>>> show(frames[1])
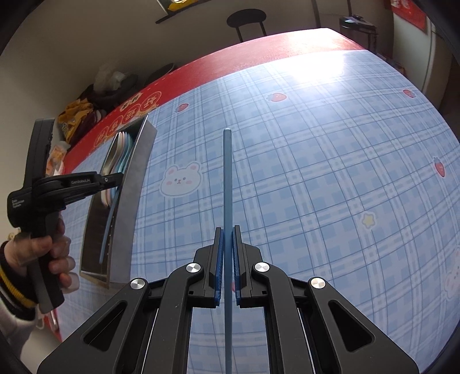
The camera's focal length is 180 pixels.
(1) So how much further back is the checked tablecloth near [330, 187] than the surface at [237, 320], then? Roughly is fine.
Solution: 2 centimeters.
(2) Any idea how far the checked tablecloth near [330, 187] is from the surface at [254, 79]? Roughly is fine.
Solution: 24 centimeters.
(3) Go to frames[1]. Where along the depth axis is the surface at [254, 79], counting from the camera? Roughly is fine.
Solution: 28 centimeters.
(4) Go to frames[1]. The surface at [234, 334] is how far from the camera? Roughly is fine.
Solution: 13 centimeters.
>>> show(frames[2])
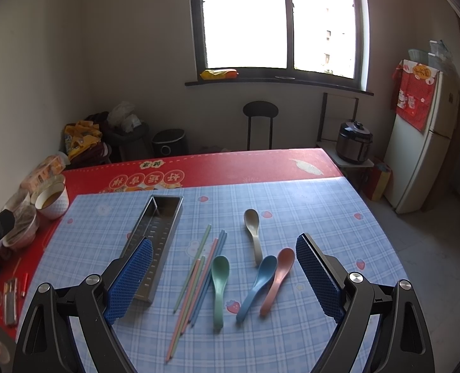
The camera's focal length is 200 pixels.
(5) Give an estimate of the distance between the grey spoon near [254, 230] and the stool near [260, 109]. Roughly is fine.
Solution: 105 centimeters.
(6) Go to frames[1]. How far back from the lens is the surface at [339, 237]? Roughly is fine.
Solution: 13 centimeters.
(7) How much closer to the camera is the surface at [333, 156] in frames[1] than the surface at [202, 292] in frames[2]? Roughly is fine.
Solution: 17 centimeters.
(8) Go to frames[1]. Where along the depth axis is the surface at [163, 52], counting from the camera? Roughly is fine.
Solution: 85 centimeters.
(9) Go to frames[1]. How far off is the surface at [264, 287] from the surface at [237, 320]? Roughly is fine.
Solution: 10 centimeters.
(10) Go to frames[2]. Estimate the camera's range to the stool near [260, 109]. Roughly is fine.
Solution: 127 centimeters.
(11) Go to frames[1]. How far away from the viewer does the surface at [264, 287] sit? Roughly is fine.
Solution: 7 centimeters.
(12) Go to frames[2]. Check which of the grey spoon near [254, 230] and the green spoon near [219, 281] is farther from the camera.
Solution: The grey spoon.
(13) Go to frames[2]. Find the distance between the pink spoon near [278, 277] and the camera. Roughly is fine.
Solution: 34 centimeters.
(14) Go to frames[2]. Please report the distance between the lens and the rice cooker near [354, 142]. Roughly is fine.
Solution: 113 centimeters.
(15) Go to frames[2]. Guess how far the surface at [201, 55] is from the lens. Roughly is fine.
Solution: 116 centimeters.
